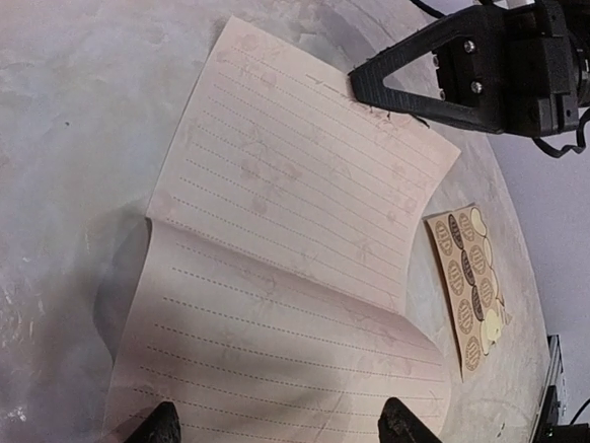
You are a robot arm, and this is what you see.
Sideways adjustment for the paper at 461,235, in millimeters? 141 mm right
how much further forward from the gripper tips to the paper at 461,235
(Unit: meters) 0.161 m
